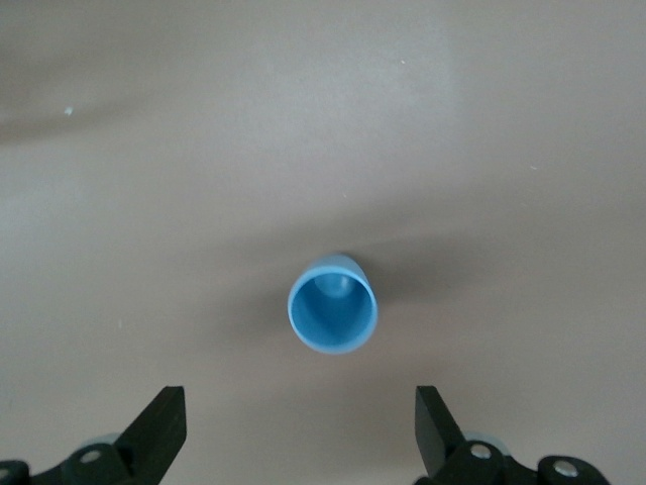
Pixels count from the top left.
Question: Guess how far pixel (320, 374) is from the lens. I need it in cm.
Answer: About 47.7 cm.

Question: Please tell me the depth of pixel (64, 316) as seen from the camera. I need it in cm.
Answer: About 47.3 cm.

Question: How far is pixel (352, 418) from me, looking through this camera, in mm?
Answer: About 489 mm.

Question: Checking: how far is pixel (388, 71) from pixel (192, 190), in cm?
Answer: About 24.3 cm.

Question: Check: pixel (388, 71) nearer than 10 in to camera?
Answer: No.

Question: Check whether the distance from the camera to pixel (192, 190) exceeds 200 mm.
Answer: Yes.

